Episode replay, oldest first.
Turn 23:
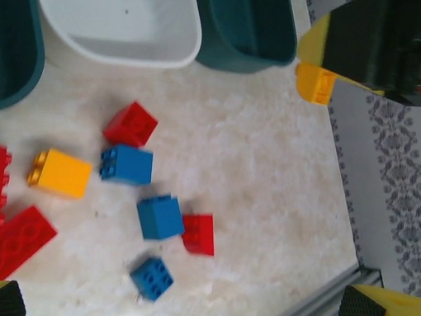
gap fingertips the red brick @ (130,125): 23.3 cm
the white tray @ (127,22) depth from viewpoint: 35.9 cm
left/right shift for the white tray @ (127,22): 6.0 cm to the left
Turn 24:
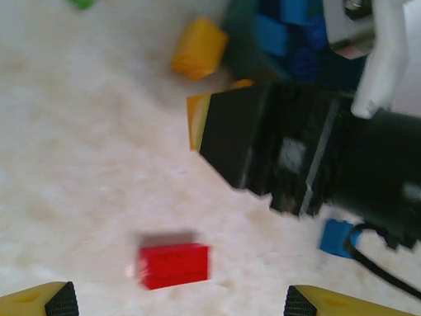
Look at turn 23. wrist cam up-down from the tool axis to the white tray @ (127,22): 7.3 cm up
